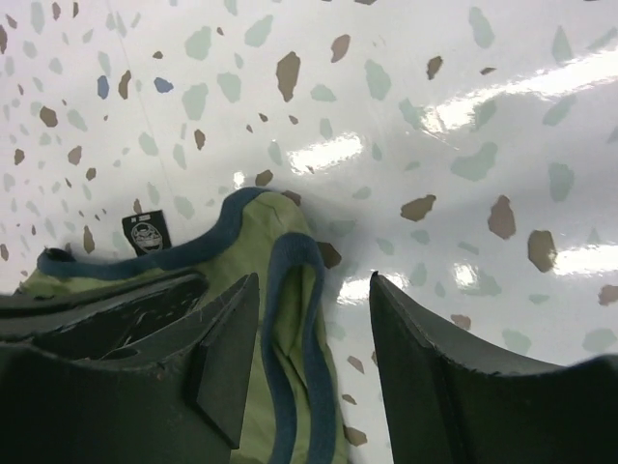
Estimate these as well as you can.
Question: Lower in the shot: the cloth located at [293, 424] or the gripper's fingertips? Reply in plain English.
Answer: In the shot, the cloth located at [293, 424] appears lower than the gripper's fingertips.

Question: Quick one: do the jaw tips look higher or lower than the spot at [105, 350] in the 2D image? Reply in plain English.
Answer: The jaw tips are higher in the 2D image.

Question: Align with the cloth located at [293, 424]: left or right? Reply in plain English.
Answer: Left, I think.

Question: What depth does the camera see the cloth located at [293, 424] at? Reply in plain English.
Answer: It's about 25.6 cm away.

